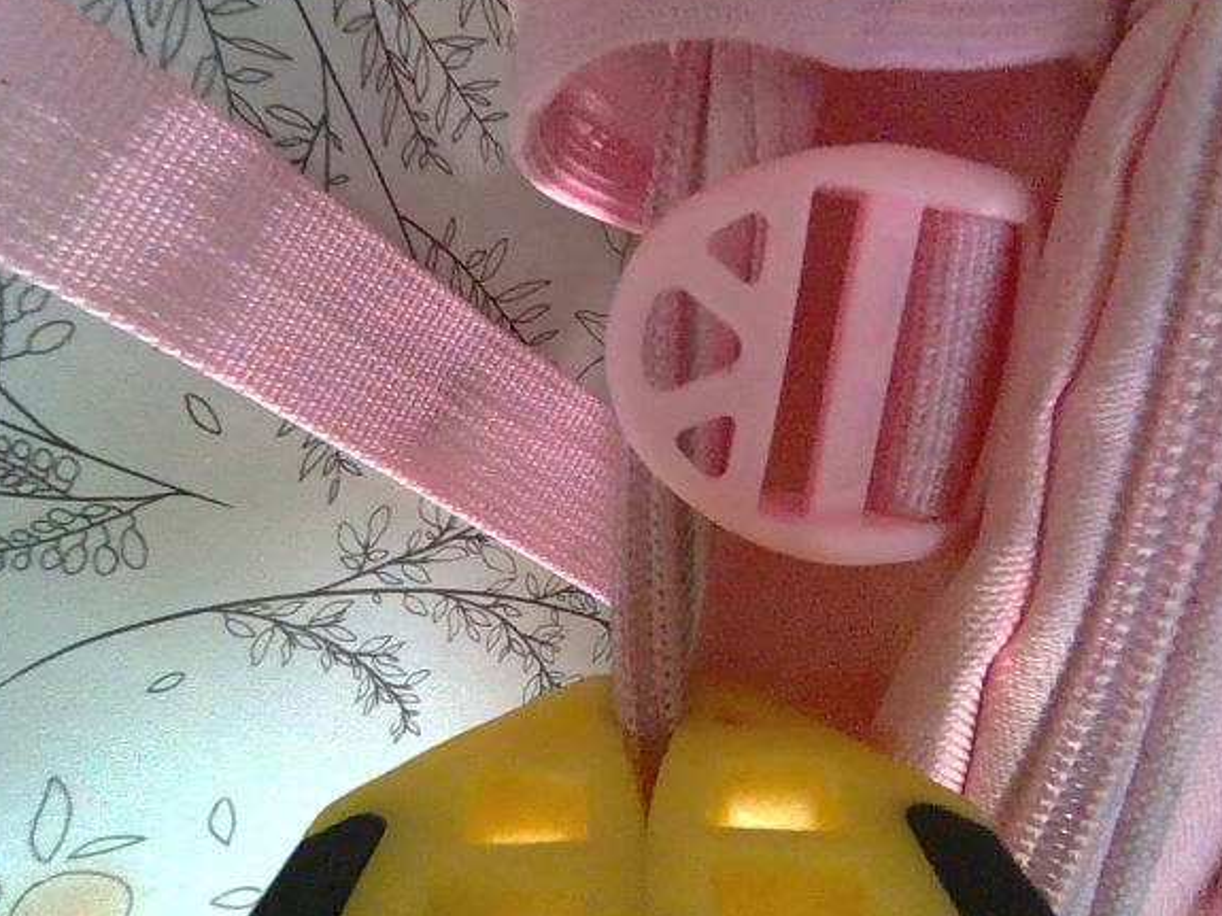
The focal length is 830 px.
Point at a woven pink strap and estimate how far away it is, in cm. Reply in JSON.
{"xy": [90, 173], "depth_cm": 8.6}
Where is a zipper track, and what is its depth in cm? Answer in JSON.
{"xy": [1061, 817], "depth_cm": 8.3}
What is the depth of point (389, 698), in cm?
11.9
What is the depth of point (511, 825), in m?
0.072
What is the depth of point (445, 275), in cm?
11.3
